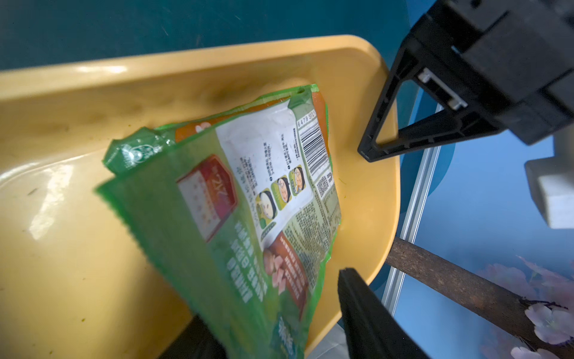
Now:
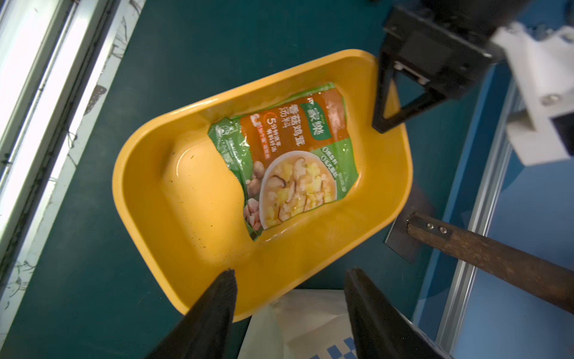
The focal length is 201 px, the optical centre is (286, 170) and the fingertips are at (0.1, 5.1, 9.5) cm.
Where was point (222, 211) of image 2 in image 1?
[110, 287]
